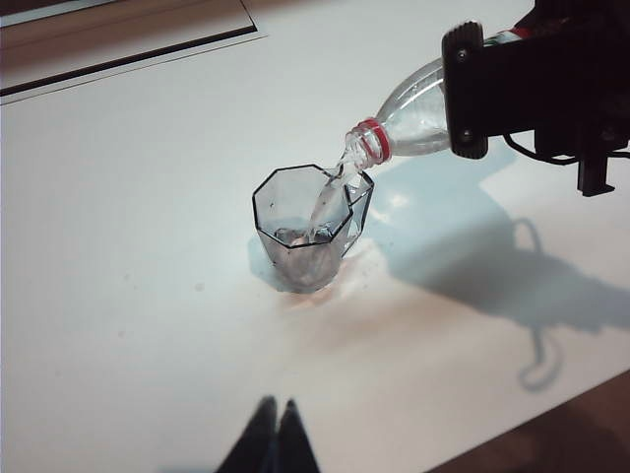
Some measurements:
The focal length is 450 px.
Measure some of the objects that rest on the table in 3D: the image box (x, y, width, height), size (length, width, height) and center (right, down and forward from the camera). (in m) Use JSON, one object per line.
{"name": "clear glass mug", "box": [252, 165, 122, 128], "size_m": [0.093, 0.077, 0.103], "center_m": [-0.002, 0.001, 0.398]}

